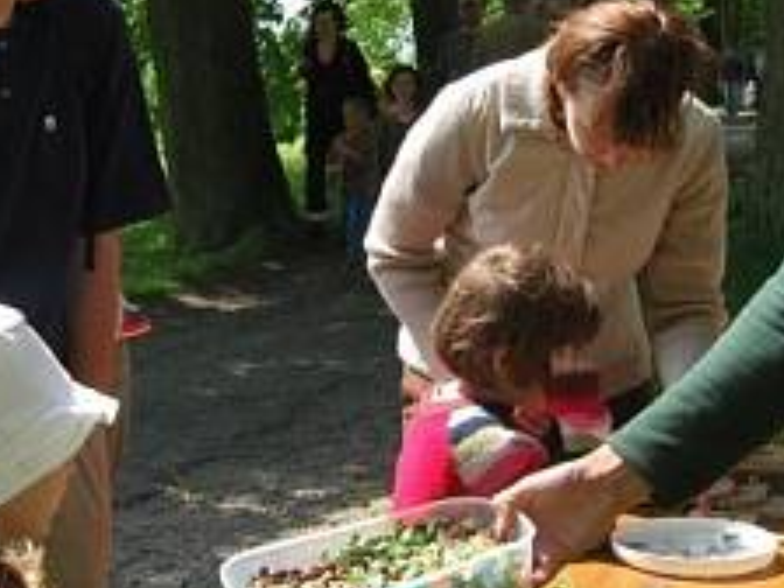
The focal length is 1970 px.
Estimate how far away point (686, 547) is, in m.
2.767
